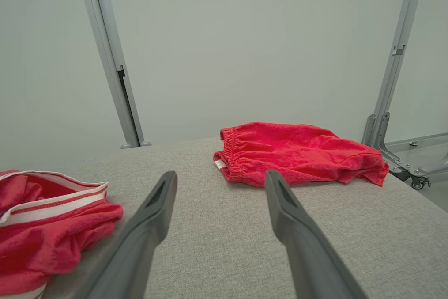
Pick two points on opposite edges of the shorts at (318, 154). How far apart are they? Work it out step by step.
True size ≈ 24.1 cm
Opposite edges: (214, 154), (381, 154)
Size in the image = 381 − 214 = 167 px
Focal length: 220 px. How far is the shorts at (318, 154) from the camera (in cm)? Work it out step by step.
Depth = focal length × true size / size in the image = 220 × 24.1 / 167 = 31.7 cm
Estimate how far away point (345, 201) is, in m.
0.282
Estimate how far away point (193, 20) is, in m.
0.660
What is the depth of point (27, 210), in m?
0.180
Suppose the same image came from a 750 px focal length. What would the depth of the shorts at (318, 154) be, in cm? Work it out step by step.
Depth = focal length × true size / size in the image = 750 × 24.1 / 167 = 108.2 cm
